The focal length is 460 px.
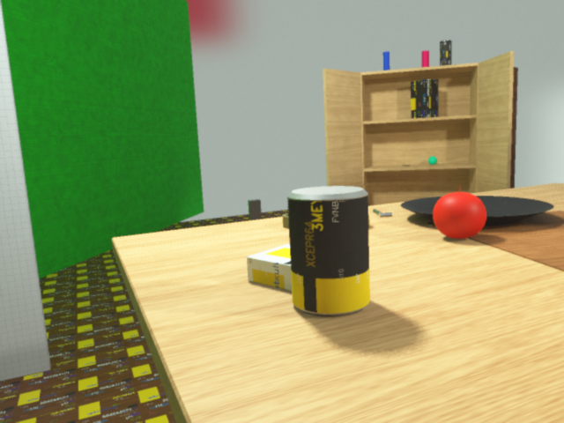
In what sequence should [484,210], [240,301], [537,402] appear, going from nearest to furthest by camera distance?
[537,402], [240,301], [484,210]

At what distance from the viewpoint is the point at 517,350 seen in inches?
12.89

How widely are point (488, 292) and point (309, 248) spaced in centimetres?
19.2

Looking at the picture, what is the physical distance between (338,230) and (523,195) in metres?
0.873

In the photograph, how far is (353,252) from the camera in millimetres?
396

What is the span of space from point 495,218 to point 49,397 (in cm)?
157.0

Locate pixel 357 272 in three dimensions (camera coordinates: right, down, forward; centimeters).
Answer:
(6.6, 5.4, 40.1)

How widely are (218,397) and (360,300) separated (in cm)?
16.8

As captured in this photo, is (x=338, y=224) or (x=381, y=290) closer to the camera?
(x=338, y=224)

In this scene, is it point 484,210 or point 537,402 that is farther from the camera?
point 484,210

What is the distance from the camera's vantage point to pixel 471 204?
2.091 ft

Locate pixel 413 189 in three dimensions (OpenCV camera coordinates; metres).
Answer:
(0.679, -0.116, 2.344)

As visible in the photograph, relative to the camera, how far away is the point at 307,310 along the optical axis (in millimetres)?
408

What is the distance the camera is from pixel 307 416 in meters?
0.262

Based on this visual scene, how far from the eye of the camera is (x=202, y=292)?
0.491m

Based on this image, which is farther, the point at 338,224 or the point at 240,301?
the point at 240,301

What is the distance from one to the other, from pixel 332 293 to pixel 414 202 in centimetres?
55.7

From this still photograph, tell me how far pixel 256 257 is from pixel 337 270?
0.140 meters

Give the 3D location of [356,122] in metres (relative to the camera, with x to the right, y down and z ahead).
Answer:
(0.349, -0.419, 2.132)

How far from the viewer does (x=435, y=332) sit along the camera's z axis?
14.29 inches

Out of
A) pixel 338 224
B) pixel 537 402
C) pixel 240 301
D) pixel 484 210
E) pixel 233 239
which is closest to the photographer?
pixel 537 402

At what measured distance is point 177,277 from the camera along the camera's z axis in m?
0.551

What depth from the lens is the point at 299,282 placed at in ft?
1.350
